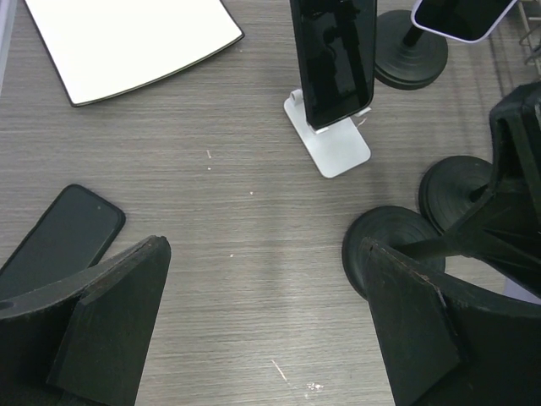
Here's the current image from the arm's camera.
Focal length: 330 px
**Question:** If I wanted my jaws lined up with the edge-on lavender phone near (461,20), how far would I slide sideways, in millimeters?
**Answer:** right: 184 mm

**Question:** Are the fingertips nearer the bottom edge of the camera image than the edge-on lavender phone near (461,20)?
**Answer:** yes

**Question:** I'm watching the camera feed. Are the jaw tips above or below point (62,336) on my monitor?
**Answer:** above

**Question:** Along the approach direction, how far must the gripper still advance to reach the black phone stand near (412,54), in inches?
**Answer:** 12.8 in

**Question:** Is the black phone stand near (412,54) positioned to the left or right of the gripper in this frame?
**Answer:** right

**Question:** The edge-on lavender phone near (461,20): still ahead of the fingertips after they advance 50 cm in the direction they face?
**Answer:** no

